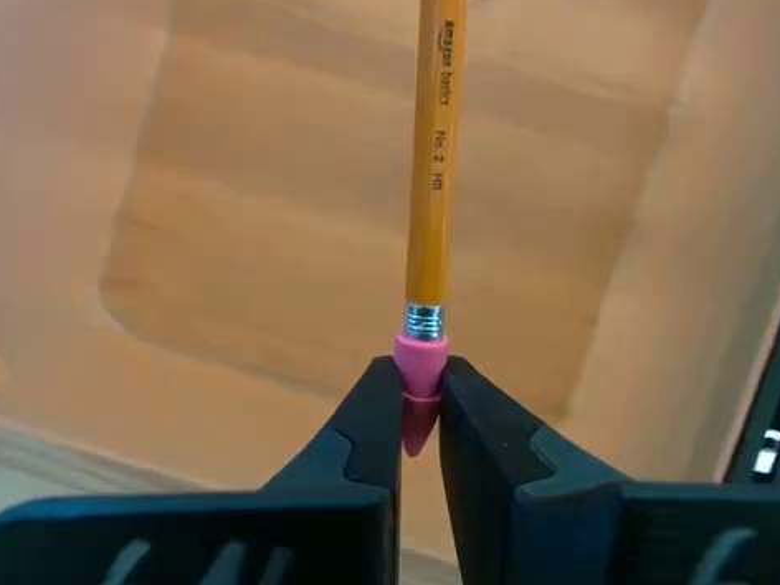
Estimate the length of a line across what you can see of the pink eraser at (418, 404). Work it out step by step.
Real size ~ 2.1 cm
Edge pixels: (417, 453), (421, 343)
Size in pixels = sqrt((421 - 417)**2 + (453 - 343)**2) = 110 px
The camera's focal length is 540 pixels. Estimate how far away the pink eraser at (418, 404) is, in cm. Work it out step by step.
Depth = focal length * real size / size in pixels = 540 * 2.1 / 110 = 10.3 cm
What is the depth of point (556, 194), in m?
0.181
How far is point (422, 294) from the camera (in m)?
0.098
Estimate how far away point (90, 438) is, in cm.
19.0
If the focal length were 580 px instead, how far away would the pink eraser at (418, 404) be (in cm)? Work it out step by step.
Depth = focal length * real size / size in pixels = 580 * 2.1 / 110 = 11.1 cm
